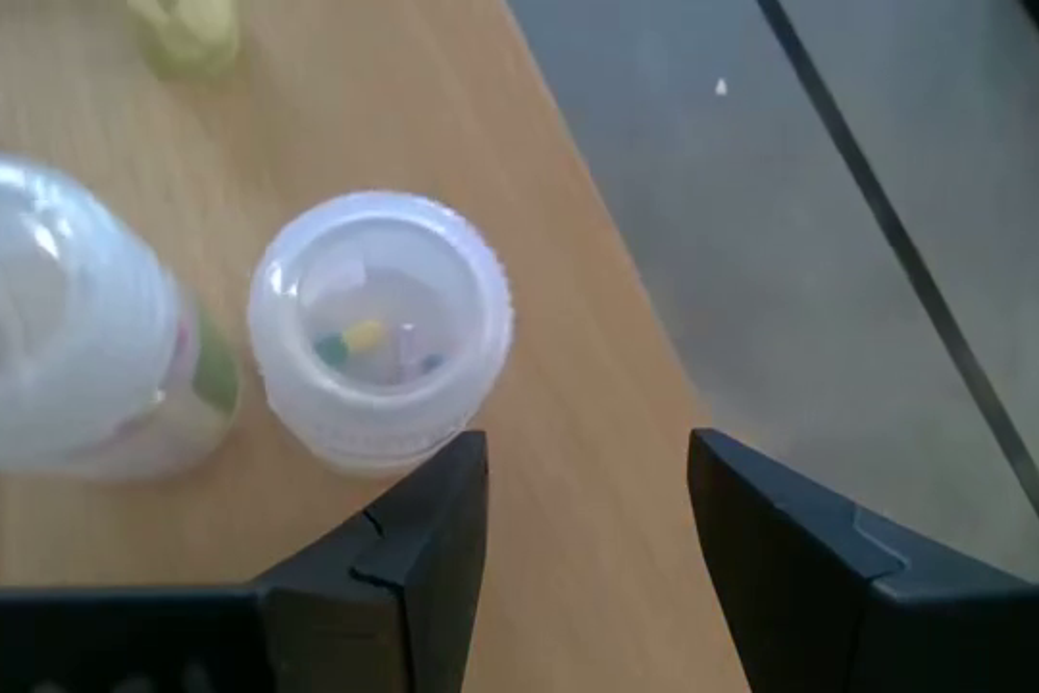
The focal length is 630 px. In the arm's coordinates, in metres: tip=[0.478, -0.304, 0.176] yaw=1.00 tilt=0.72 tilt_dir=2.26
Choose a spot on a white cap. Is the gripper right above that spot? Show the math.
White cap: at (41, 287)
Where the gripper would land: (550, 472)
Gap right in the image ≈ -0.075 m
Gap up in the image ≈ 0.011 m
Image right, in the arm's axes = (cos(yaw), sin(yaw)) = (cos(1.00), sin(1.00)) = (0.540, 0.841)
Image up, in the arm's axes = (-sin(yaw), cos(yaw)) = (-0.841, 0.540)
Move = gap right × image right + gap up × image up = -0.075 × (0.540, 0.841) + 0.011 × (-0.841, 0.540) = (-0.050, -0.057) m
Goal = tip + move = (0.478, -0.304) + (-0.050, -0.057) = (0.428, -0.361) m
Length of the move = √((-0.050)² + (-0.057)²) = 0.076 m
Lined up (within 0.02 m)? 0.076 ≥ 0.02, so no
